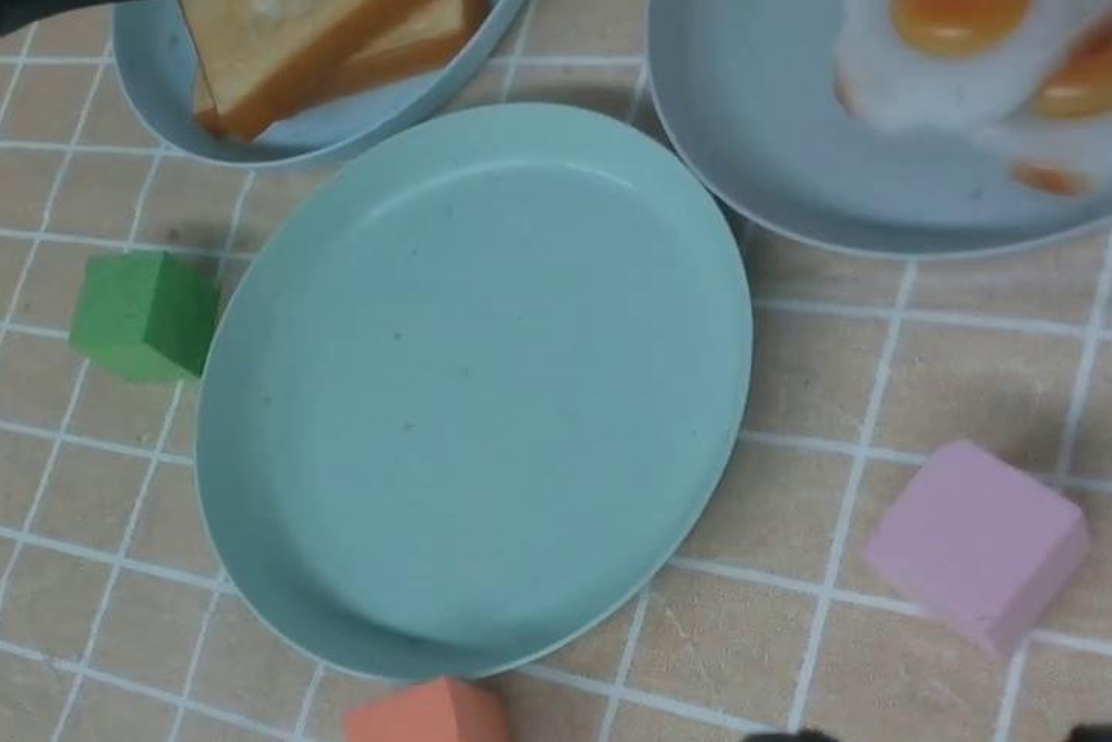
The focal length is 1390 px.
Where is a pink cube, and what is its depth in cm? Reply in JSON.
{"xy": [976, 547], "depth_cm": 32.0}
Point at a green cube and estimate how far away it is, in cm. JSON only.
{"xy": [149, 301], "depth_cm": 47.4}
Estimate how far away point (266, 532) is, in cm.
45.6
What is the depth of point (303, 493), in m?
0.46
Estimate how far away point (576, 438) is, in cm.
41.4
